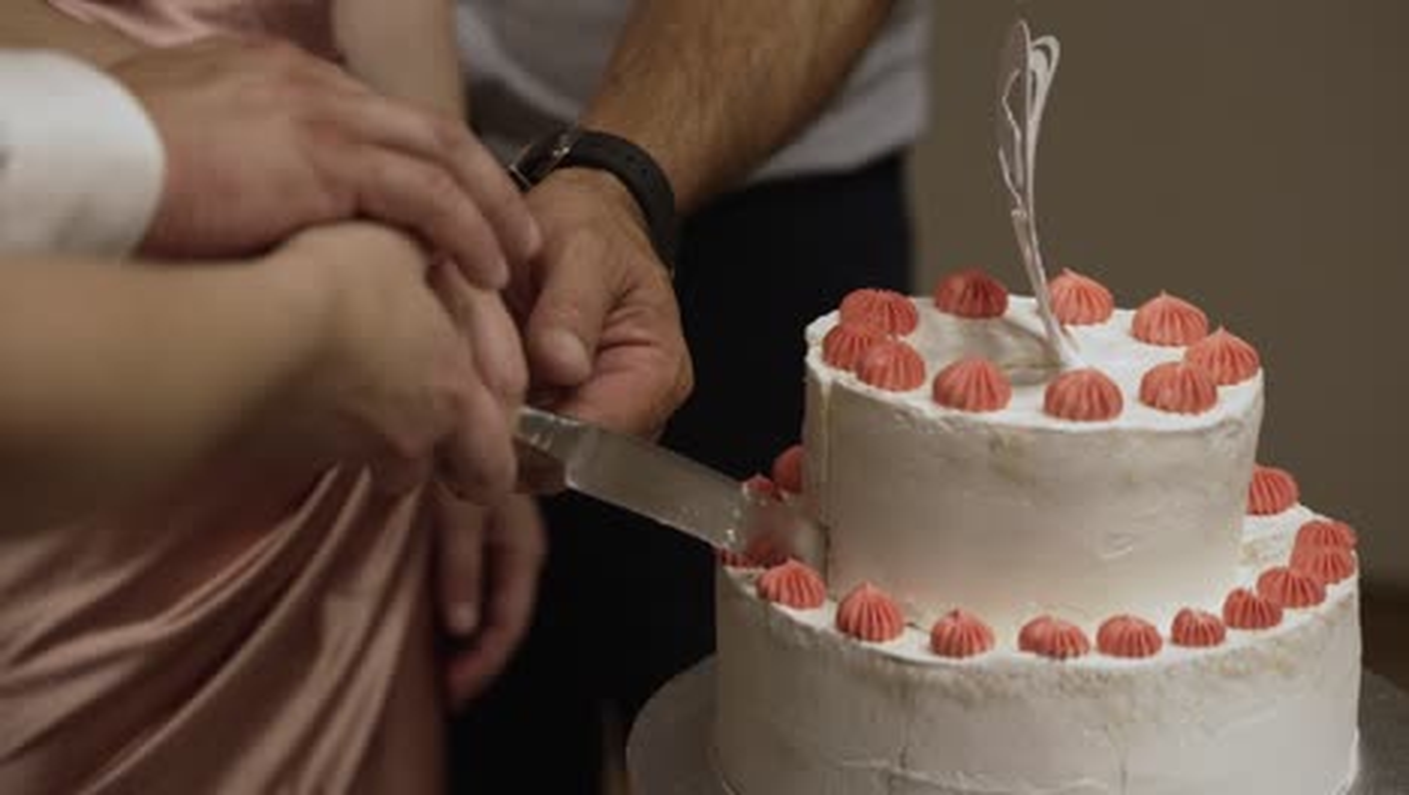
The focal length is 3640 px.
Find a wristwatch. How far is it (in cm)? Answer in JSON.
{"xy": [612, 164], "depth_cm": 148.0}
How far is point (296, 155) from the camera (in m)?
1.158
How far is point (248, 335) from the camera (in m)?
1.054
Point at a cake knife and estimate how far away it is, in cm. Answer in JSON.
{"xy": [657, 483], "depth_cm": 128.6}
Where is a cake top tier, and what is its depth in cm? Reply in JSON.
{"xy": [1019, 362], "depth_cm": 131.0}
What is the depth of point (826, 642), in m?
1.276
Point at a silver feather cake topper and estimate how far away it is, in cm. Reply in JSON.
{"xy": [1022, 161], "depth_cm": 129.2}
